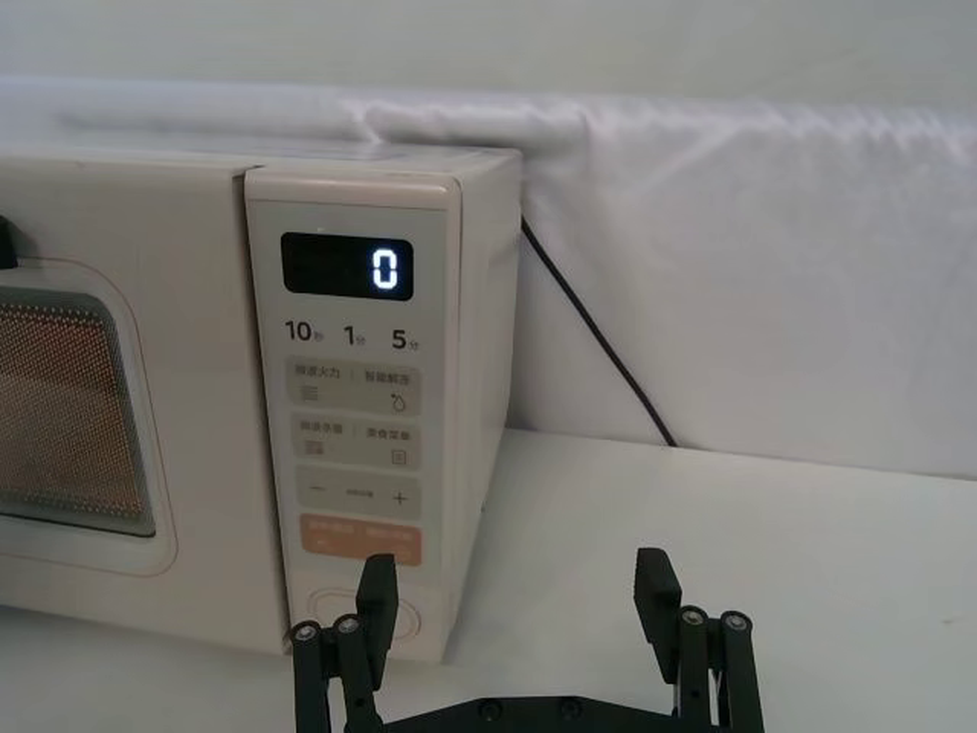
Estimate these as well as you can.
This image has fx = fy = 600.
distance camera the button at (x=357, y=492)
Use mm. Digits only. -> 271
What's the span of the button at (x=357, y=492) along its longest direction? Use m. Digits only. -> 0.06
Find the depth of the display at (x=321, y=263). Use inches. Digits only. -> 9
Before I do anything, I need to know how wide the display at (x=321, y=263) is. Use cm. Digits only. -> 2
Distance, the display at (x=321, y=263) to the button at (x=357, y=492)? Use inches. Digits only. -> 4
